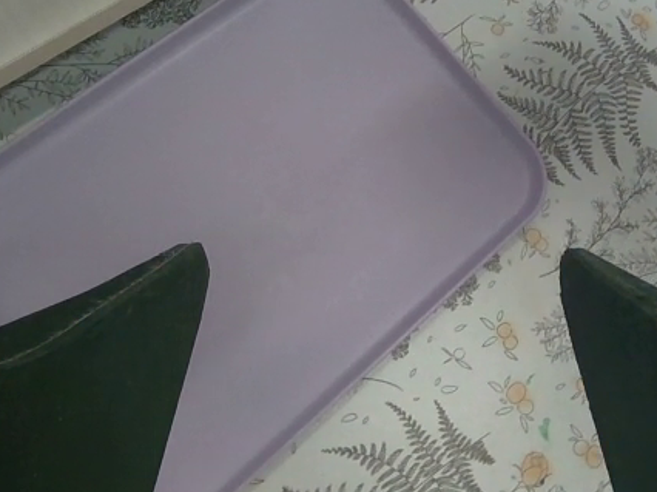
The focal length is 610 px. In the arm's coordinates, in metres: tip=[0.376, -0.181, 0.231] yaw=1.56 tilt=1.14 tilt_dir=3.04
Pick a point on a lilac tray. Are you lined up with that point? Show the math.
Lilac tray: at (247, 198)
Spot straight below the gripper: (316, 308)
Gap right in the image ≈ -0.043 m
Gap up in the image ≈ 0.062 m
Image right, in the arm's axes = (cos(yaw), sin(yaw)) = (cos(1.56), sin(1.56)) = (0.011, 1.000)
Image up, in the arm's axes = (-sin(yaw), cos(yaw)) = (-1.000, 0.011)
Move = gap right * image right + gap up * image up = -0.043 * (0.011, 1.000) + 0.062 * (-1.000, 0.011) = (-0.062, -0.042) m
New position = tip + move = (0.376, -0.181) + (-0.062, -0.042) = (0.314, -0.223) m
Length of the move = sqrt((-0.062)^2 + (-0.042)^2) = 0.075 m
Lined up (within 0.02 m)? 0.075 >= 0.02, so no
